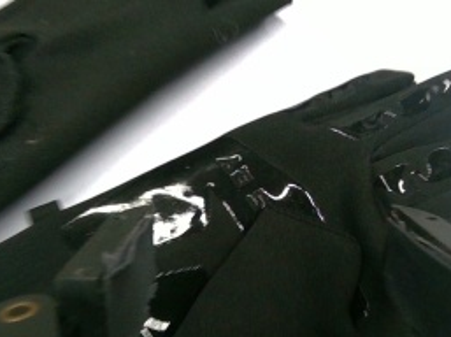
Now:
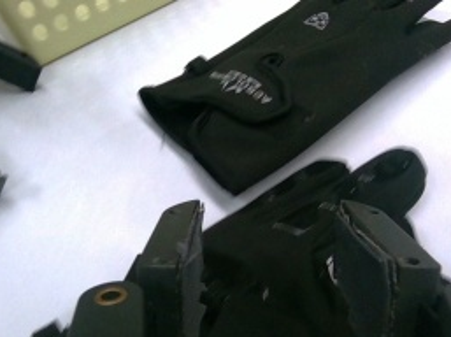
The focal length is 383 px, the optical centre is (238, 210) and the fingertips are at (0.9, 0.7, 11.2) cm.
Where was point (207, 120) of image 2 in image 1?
out of view
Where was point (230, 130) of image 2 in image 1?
out of view
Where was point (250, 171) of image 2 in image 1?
out of view
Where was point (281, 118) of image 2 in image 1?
out of view
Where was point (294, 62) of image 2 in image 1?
[49, 47]
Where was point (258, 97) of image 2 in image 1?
out of view
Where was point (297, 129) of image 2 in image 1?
[15, 156]
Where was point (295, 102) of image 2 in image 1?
[23, 113]
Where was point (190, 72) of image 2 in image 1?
out of view
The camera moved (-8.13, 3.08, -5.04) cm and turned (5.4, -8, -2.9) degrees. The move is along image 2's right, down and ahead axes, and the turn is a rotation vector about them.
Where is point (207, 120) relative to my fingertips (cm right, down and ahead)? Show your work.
Match in image 1: out of view, so can't triangulate
Depth by eye ≈ 19.5 cm
Right of the camera = (x − centre x) × depth ÷ focal length = (207 − 238) × 19.5 ÷ 383 = -1.6 cm
Down from the camera = (y − centre y) × depth ÷ focal length = (120 − 210) × 19.5 ÷ 383 = -4.6 cm
Offset = (right, down, depth) − fingertips = (-1.6, -4.6, 19.5) − (0.9, 0.7, 11.2) = (-2.5, -5.3, 8.3) cm
Would the fingertips close on that exact spot? no
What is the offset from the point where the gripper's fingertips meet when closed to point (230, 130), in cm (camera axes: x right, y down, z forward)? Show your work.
Match in image 1: out of view, so can't triangulate
Depth by eye ≈ 18.9 cm
Right of the camera = (x − centre x) × depth ÷ focal length = (230 − 238) × 18.9 ÷ 383 = -0.4 cm
Down from the camera = (y − centre y) × depth ÷ focal length = (130 − 210) × 18.9 ÷ 383 = -3.9 cm
Offset = (right, down, depth) − fingertips = (-0.4, -3.9, 18.9) − (0.9, 0.7, 11.2) = (-1.3, -4.6, 7.7) cm
Would the fingertips close on that exact spot? no
